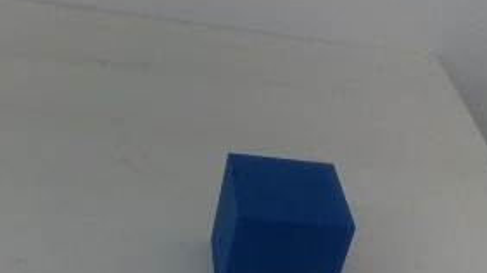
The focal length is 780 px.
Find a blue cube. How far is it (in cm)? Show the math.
Position in the image: (284, 232)
Edges: (213, 228), (350, 242)
Size in pixels = sqrt((350 - 213)**2 + (242 - 228)**2) = 138 px
True size ~ 6.4 cm
Distance from the camera = focal length * true size / size in pixels = 780 * 6.4 / 138 = 36.2 cm
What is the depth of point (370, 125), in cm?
52.7
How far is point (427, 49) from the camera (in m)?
0.636
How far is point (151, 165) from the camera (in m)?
0.450
